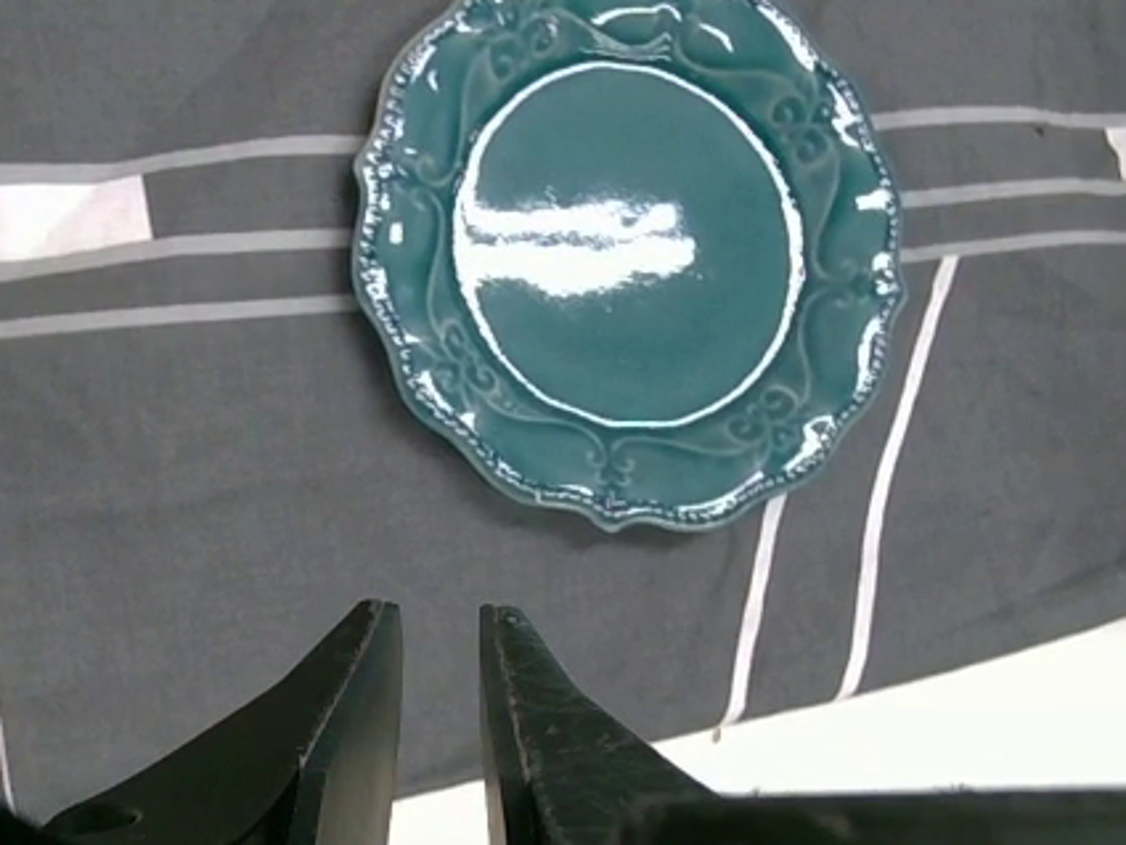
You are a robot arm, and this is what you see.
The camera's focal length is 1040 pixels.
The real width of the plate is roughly 20 centimetres.
